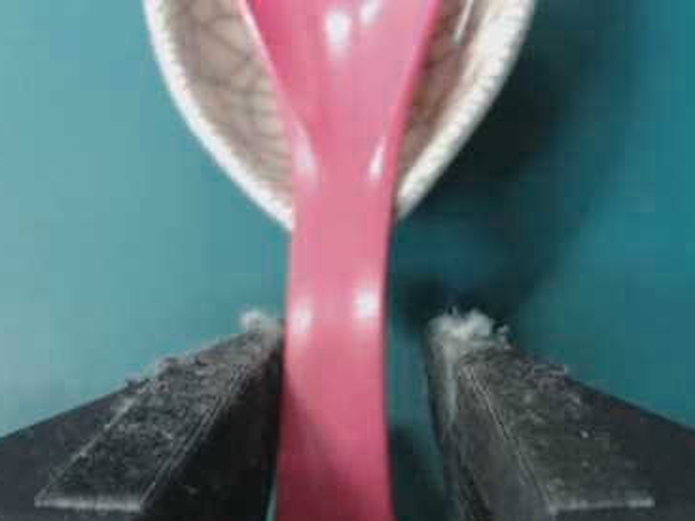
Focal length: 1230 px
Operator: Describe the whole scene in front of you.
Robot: Your two dark gripper fingers, scuffed and with frayed whitish tips, come in from the bottom on either side of a glossy pink handle. The handle widens toward the top, where it lies over a light-coloured dish with a cracked-looking pattern and a pale rim. Everything sits against a plain teal surface, with a darker shadow to the right of the dish.
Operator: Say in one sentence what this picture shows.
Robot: A shiny pink spoon-like utensil runs between two dark, worn gripper fingers, with its wider end over a pale dish that has a crackle-like pattern, all above a teal surface.
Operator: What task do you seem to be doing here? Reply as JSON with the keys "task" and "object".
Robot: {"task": "grasping the handle of a utensil, either to pick it up or to put it down", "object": "pink spoon-like utensil"}
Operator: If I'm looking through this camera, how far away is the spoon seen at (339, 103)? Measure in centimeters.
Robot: about 17.8 centimetres
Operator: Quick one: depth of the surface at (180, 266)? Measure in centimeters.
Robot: about 19.2 centimetres
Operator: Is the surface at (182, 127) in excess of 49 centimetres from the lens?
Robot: no
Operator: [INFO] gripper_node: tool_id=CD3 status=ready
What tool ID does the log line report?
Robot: CD3
